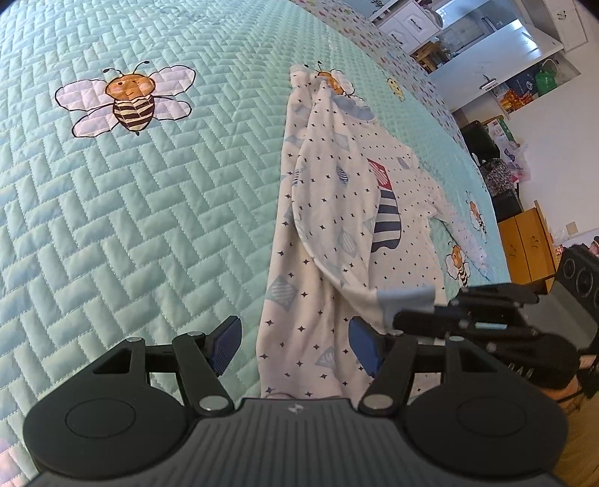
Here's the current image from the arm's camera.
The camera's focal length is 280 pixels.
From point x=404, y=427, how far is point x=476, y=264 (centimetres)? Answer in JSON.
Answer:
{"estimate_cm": 64.2}
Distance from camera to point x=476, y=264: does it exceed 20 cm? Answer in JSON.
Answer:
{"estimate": true}
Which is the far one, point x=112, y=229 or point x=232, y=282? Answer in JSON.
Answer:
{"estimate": "point x=232, y=282"}
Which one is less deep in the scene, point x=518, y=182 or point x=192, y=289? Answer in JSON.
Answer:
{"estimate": "point x=192, y=289"}
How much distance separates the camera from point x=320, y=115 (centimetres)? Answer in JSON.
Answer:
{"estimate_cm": 33.9}
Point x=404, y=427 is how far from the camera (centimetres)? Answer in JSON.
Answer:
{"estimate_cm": 5.2}
